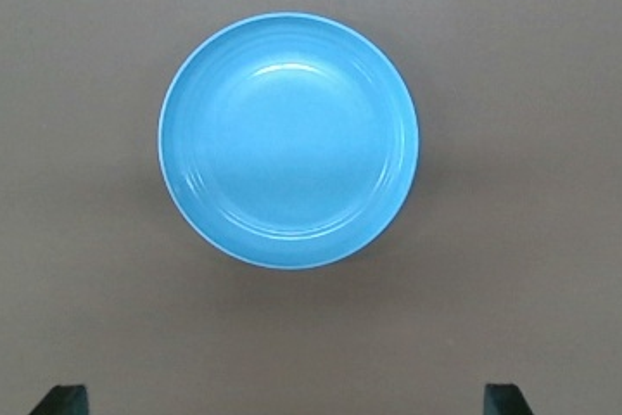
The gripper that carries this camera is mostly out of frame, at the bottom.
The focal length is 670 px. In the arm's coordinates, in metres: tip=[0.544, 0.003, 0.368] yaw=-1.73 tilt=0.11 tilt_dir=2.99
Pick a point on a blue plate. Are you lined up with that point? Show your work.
Blue plate: at (287, 120)
Where the gripper would land: (316, 132)
Offset right in the picture ≈ -0.022 m
Offset up in the picture ≈ 0.011 m
Picture right, in the arm's axes = (cos(yaw), sin(yaw)) = (cos(-1.73), sin(-1.73)) = (-0.159, -0.987)
Picture up, in the arm's axes = (-sin(yaw), cos(yaw)) = (0.987, -0.159)
Move = offset right · picture right + offset up · picture up = -0.022 · (-0.159, -0.987) + 0.011 · (0.987, -0.159) = (0.014, 0.020) m
Goal = tip + move = (0.544, 0.003) + (0.014, 0.020) = (0.558, 0.023) m
Length of the move = √(0.014² + 0.020²) = 0.024 m
Lined up (within 0.02 m)? 0.024 ≥ 0.02, so no
